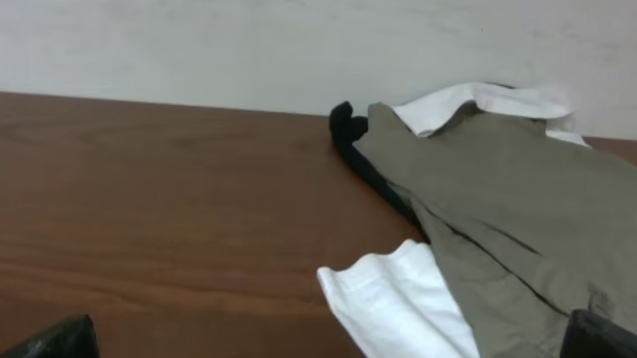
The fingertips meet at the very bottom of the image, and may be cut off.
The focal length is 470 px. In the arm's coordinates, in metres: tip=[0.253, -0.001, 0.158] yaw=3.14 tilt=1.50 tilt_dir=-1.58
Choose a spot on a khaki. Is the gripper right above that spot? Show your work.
Khaki: pixel (563, 233)
Going straight down, the gripper lands: below the picture
Error right in the picture ≈ 0.209 m
Error up in the picture ≈ 0.261 m
Picture right, in the arm's axes = (cos(yaw), sin(yaw)) = (cos(3.14), sin(3.14)) = (-1.000, 0.002)
Picture up, in the arm's axes = (-sin(yaw), cos(yaw)) = (-0.002, -1.000)
Move = error right × picture right + error up × picture up = 0.209 × (-1.000, 0.002) + 0.261 × (-0.002, -1.000) = (-0.210, -0.261) m
New position = tip + move = (0.253, -0.001) + (-0.210, -0.261) = (0.043, -0.262) m
Length of the move = √((-0.210)² + (-0.261)²) = 0.335 m
Lined up (within 0.02 m)? 0.335 ≥ 0.02, so no
